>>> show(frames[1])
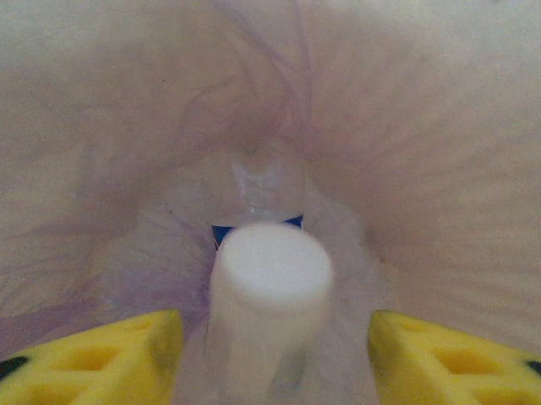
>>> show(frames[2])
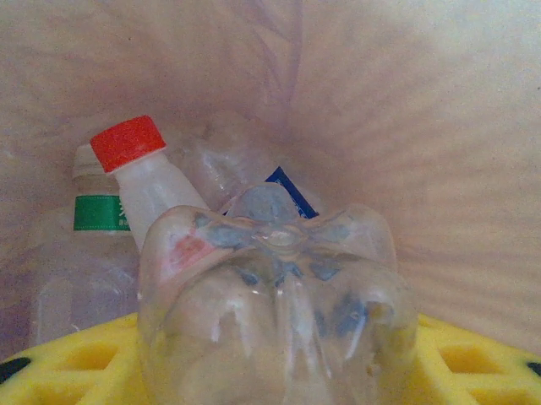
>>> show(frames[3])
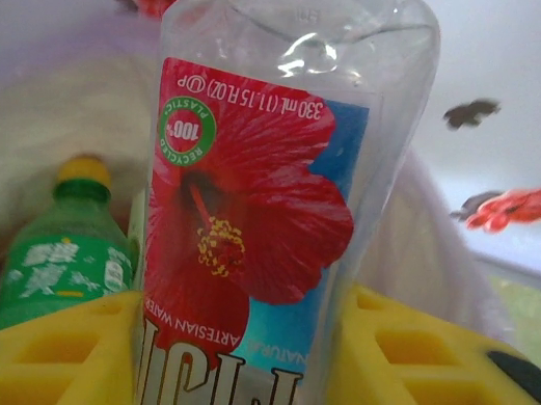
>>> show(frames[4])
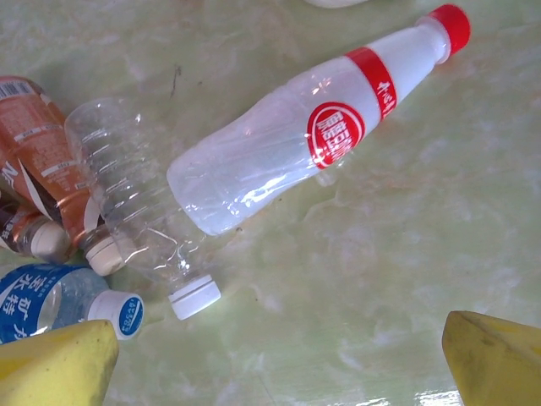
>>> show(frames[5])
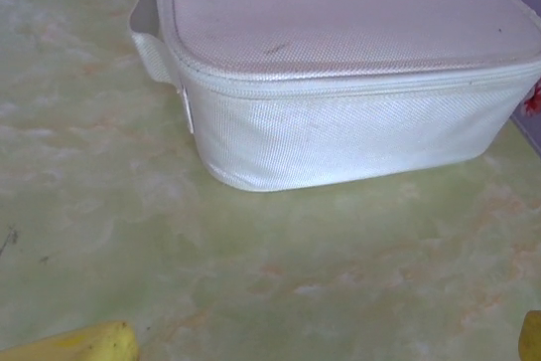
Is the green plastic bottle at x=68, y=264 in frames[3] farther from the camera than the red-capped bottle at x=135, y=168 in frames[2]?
Yes
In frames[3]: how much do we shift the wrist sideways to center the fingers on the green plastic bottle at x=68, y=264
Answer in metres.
Left 0.073 m
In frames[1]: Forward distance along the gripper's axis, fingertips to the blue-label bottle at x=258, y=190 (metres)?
About 0.121 m
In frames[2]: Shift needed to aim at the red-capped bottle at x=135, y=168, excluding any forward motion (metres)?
Left 0.063 m; up 0.012 m
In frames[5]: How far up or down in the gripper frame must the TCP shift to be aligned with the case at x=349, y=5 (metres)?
Up 0.073 m
